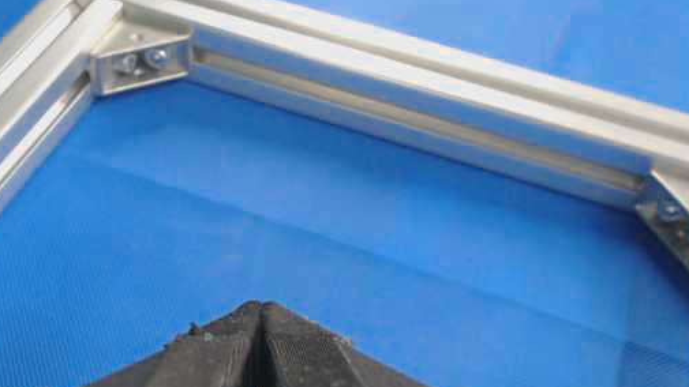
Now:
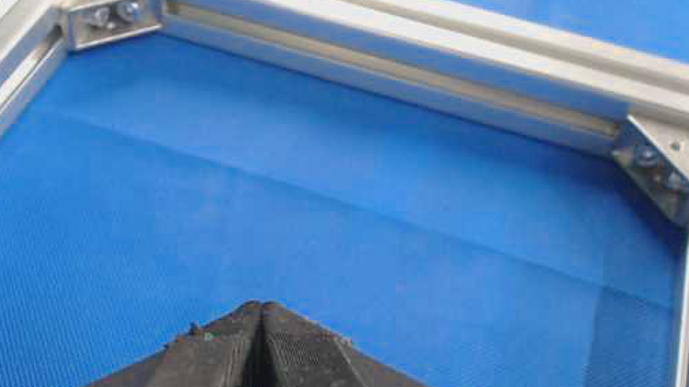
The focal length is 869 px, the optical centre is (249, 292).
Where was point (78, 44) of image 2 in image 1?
[105, 89]
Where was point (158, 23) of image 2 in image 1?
[185, 71]
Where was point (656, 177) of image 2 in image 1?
[679, 233]
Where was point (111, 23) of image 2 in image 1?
[138, 70]
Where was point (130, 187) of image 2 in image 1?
[153, 232]
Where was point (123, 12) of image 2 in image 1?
[150, 60]
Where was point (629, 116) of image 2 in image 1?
[652, 171]
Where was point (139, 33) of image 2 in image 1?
[166, 80]
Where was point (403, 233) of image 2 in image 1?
[424, 283]
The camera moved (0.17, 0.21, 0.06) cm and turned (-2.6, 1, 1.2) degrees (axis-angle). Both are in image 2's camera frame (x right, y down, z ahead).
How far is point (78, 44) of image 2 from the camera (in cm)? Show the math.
Match in image 1: (105, 89)
Lens distortion: small
Corrected for the turn = (105, 89) rotated by (2.6, -1, -1.2) degrees = (83, 50)
Parallax in y = 50 − 44 = 6 px, too small to triangulate
Depth by eye ≈ 32.6 cm
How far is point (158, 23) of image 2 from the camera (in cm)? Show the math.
Match in image 1: (185, 71)
Lens distortion: small
Corrected for the turn = (185, 71) rotated by (2.6, -1, -1.2) degrees = (164, 30)
Parallax in y = 30 − 23 = 7 px, too small to triangulate
Depth by eye ≈ 33.5 cm
